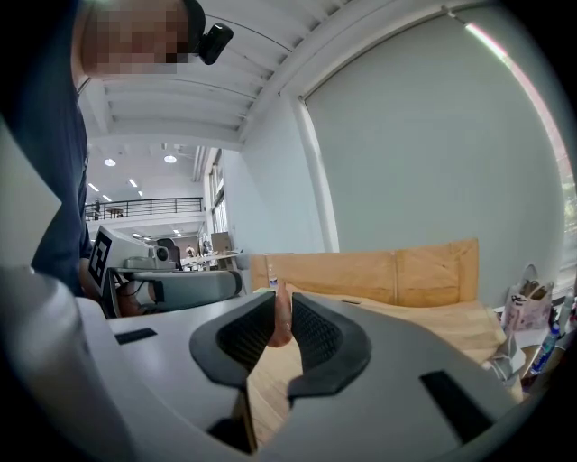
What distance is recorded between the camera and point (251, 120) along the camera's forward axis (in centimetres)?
155.6

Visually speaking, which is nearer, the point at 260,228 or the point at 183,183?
the point at 260,228

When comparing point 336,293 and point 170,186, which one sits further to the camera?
point 170,186

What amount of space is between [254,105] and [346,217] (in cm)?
184.3

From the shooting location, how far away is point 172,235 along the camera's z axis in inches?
205.15

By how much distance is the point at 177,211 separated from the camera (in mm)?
5212

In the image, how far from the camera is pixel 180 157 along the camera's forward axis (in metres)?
4.243

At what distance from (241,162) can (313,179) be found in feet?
5.066

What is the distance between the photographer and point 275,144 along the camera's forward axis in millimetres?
1314

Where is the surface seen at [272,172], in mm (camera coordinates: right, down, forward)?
(-167, -598, 1389)

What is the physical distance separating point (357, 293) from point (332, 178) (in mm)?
876

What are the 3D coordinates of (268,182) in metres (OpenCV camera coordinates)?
(-0.224, -0.512, 1.462)

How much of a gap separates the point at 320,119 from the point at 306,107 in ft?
0.957

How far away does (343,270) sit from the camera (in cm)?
80.6

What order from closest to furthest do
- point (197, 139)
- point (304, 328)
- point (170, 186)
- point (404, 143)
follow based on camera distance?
point (304, 328)
point (404, 143)
point (197, 139)
point (170, 186)

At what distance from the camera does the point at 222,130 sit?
169.1cm

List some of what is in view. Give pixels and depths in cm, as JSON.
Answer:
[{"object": "pinkish shrimp", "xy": [282, 323], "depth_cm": 9.8}]

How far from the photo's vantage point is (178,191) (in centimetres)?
508.6
